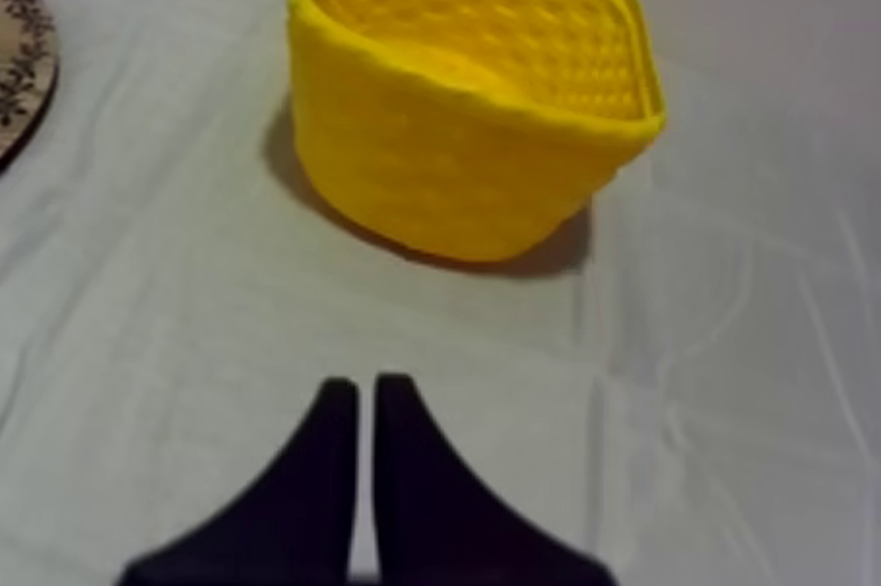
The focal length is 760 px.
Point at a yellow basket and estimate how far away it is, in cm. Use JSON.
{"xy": [480, 103], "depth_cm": 29.5}
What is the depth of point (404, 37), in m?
0.49
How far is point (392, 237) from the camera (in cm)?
37.0
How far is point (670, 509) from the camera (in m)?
0.32
